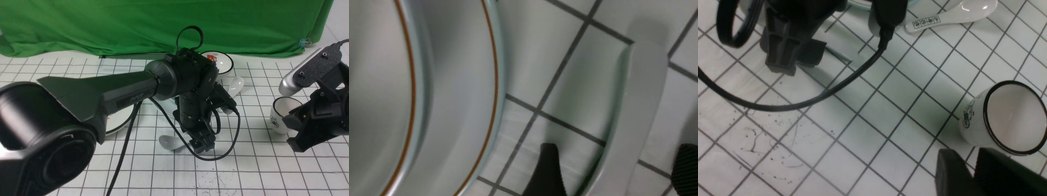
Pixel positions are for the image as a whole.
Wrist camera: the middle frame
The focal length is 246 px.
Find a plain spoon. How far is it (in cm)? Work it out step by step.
Location: (640, 103)
Edge pixels: (614, 118), (650, 129)
Size in pixels = sqrt((650 - 614)^2 + (129 - 118)^2) = 38 px
Physical size ≈ 1.7 cm
Distance = focal length * physical size / size in pixels = 246 * 1.7 / 38 = 11.0 cm
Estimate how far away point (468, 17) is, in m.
0.098
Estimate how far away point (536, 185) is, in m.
0.085
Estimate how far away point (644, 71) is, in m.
0.104
